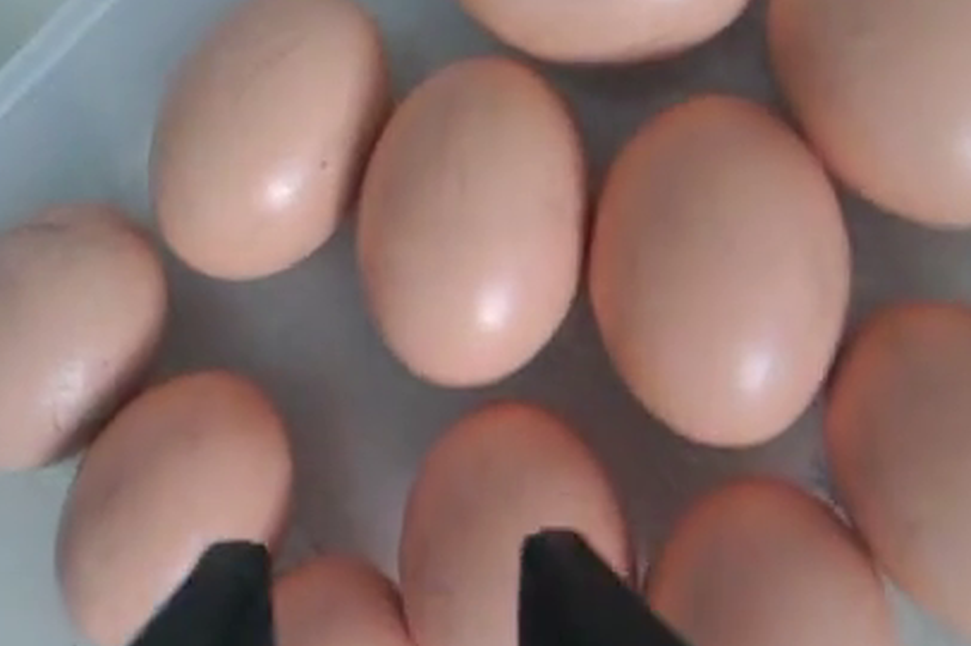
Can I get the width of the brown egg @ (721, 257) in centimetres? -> 4.1
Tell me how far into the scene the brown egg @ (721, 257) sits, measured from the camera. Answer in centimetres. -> 18.6
